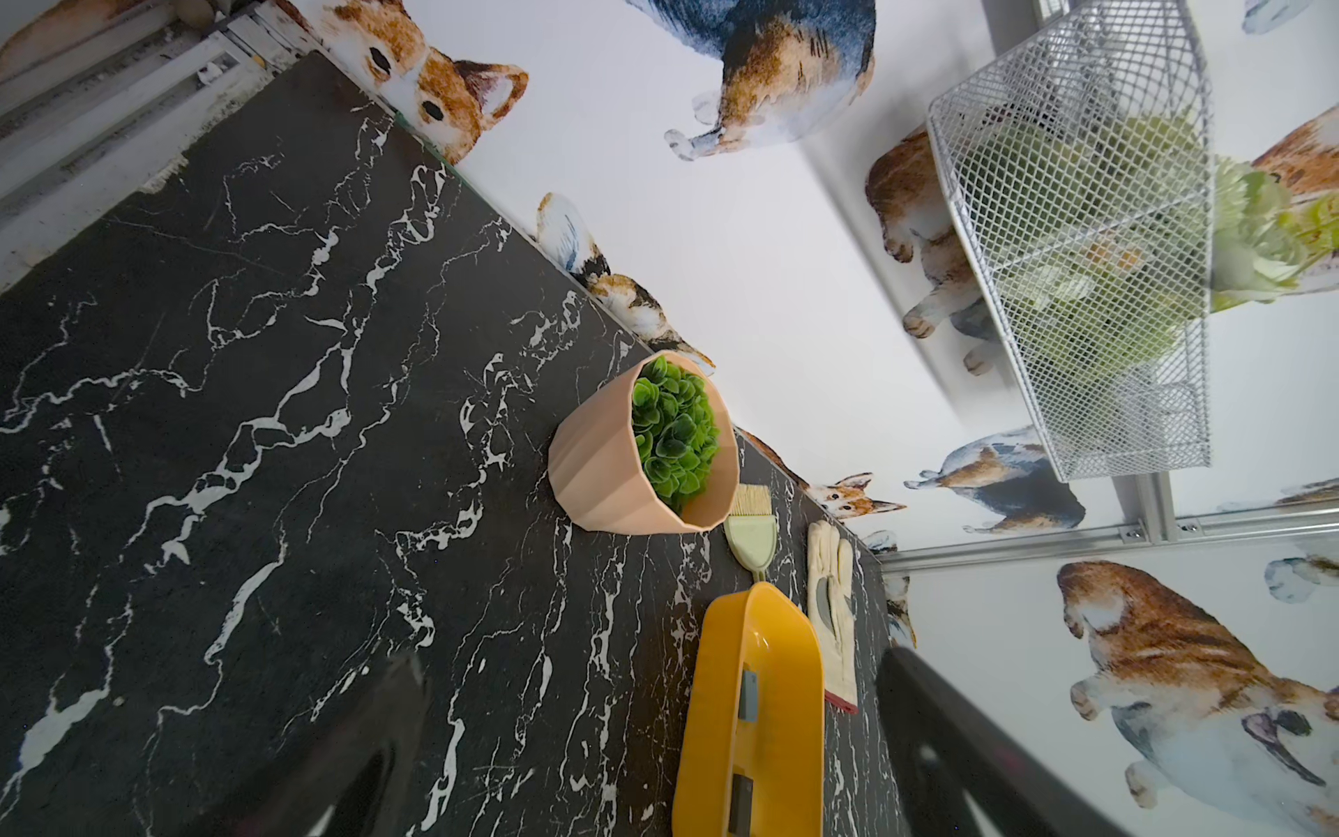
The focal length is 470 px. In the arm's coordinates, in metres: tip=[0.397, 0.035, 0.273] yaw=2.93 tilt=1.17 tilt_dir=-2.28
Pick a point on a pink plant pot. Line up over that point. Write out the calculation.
Pink plant pot: pixel (602, 486)
Going straight down, the gripper lands at: (295, 672)
Offset right in the picture ≈ 0.140 m
Offset up in the picture ≈ 0.113 m
Picture right, in the arm's axes = (cos(yaw), sin(yaw)) = (cos(2.93), sin(2.93)) = (-0.978, 0.210)
Picture up, in the arm's axes = (-sin(yaw), cos(yaw)) = (-0.210, -0.978)
Move = offset right × picture right + offset up × picture up = 0.140 × (-0.978, 0.210) + 0.113 × (-0.210, -0.978) = (-0.161, -0.081) m
Target = tip + move = (0.397, 0.035) + (-0.161, -0.081) = (0.236, -0.046) m
Length of the move = √((-0.161)² + (-0.081)²) = 0.180 m
Lined up already (within 0.02 m)? 0.180 ≥ 0.02, so no
